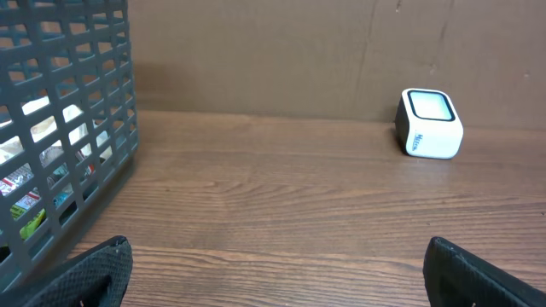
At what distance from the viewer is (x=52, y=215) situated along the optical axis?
242 millimetres

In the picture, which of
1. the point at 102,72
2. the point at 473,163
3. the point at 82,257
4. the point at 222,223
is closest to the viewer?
the point at 82,257

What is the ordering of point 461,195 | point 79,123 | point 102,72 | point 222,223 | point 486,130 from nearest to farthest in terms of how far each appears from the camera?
point 79,123
point 102,72
point 222,223
point 461,195
point 486,130

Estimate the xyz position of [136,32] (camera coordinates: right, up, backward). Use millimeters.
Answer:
(-284, 253, -571)

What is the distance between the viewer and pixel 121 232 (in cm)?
31.7

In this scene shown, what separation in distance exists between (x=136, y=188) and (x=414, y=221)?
37.5 centimetres

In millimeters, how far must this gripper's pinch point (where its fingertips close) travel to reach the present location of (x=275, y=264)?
211

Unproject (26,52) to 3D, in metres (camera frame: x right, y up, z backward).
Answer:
(-0.174, 0.072, -0.194)

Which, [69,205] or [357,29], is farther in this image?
[357,29]

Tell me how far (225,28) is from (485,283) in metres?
0.588

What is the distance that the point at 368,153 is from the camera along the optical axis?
0.499m

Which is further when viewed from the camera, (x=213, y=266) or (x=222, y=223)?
(x=222, y=223)

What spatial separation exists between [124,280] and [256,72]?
0.551 meters

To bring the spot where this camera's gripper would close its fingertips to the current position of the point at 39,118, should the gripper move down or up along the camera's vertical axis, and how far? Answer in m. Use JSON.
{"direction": "up", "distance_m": 0.061}

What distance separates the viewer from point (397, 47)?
1.830 ft

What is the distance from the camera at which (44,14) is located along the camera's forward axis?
206mm

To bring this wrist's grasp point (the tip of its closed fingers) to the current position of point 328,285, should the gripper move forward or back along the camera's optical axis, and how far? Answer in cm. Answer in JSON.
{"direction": "forward", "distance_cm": 17.5}

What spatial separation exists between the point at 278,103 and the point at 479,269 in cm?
57.8

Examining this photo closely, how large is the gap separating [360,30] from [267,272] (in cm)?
48.5

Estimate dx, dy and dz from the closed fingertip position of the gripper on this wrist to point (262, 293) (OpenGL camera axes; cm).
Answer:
(-1.0, -9.8, -16.5)

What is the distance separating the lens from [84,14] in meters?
0.250

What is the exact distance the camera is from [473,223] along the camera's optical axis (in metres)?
0.353

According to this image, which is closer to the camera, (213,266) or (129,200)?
(213,266)

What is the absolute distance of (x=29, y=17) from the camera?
0.636ft

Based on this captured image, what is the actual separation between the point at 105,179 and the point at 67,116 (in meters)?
0.094

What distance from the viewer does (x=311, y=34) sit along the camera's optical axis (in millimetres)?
555

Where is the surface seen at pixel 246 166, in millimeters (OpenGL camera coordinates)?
(-44, -20, -446)
